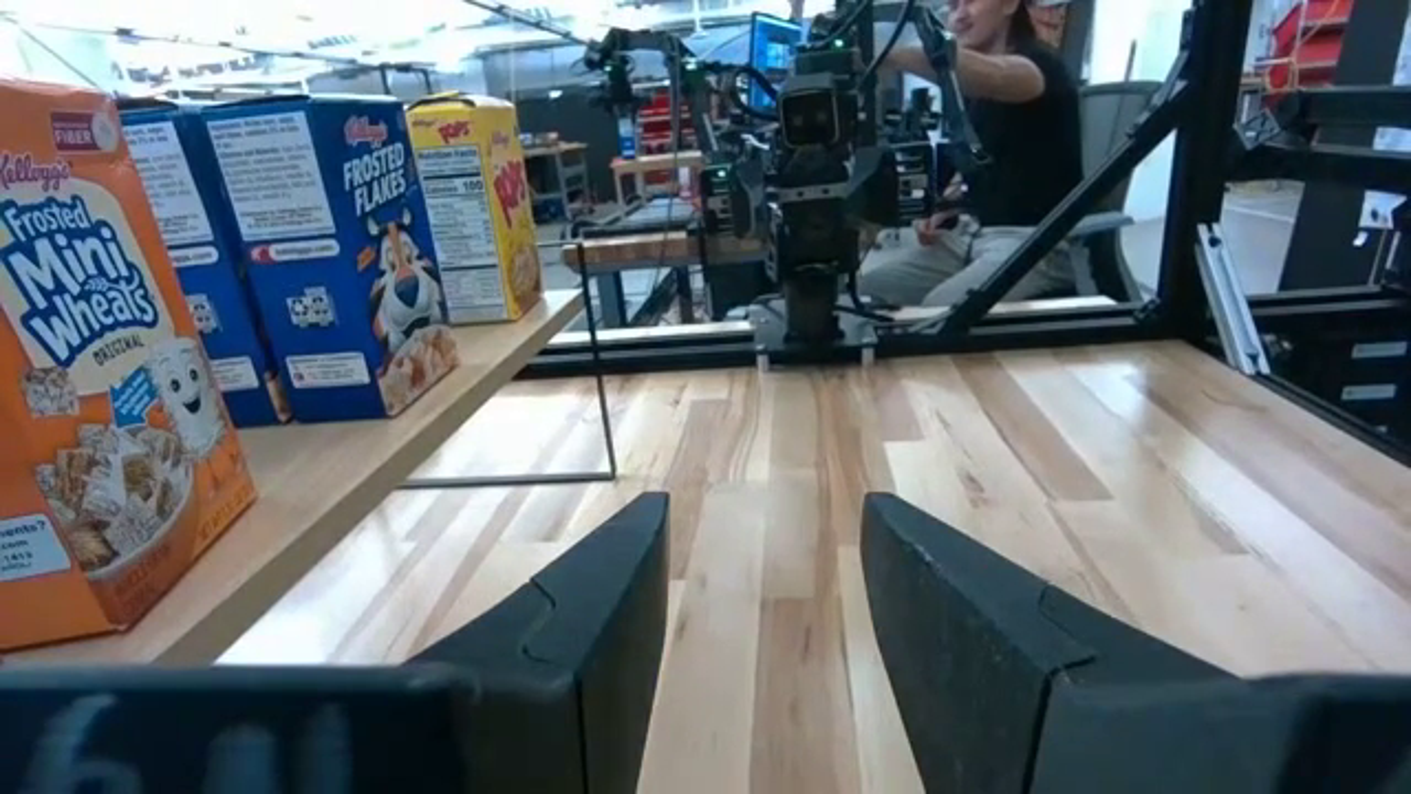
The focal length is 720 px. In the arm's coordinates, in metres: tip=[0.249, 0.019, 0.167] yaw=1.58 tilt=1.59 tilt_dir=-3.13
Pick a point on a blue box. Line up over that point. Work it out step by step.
Blue box: at (316, 162)
Going straight down, the gripper lands: below the picture
Error right in the picture ≈ -0.142 m
Error up in the picture ≈ 0.164 m
Picture right, in the arm's axes = (cos(yaw), sin(yaw)) = (cos(1.58), sin(1.58)) = (-0.009, 1.000)
Picture up, in the arm's axes = (-sin(yaw), cos(yaw)) = (-1.000, -0.009)
Move = error right * picture right + error up * picture up = -0.142 * (-0.009, 1.000) + 0.164 * (-1.000, -0.009) = (-0.163, -0.143) m
Target = tip + move = (0.249, 0.019) + (-0.163, -0.143) = (0.086, -0.124) m
Length of the move = sqrt((-0.163)^2 + (-0.143)^2) = 0.217 m
Lined up before moving (within 0.02 m)? 0.217 >= 0.02, so no
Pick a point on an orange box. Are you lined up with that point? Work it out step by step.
Orange box: at (124, 477)
Going straight down, the gripper lands: below the picture
Error right in the picture ≈ -0.156 m
Error up in the picture ≈ 0.060 m
Picture right, in the arm's axes = (cos(yaw), sin(yaw)) = (cos(1.58), sin(1.58)) = (-0.009, 1.000)
Picture up, in the arm's axes = (-sin(yaw), cos(yaw)) = (-1.000, -0.009)
Move = error right * picture right + error up * picture up = -0.156 * (-0.009, 1.000) + 0.060 * (-1.000, -0.009) = (-0.059, -0.157) m
Target = tip + move = (0.249, 0.019) + (-0.059, -0.157) = (0.190, -0.138) m
Length of the move = sqrt((-0.059)^2 + (-0.157)^2) = 0.168 m
Lined up (within 0.02 m)? 0.168 >= 0.02, so no
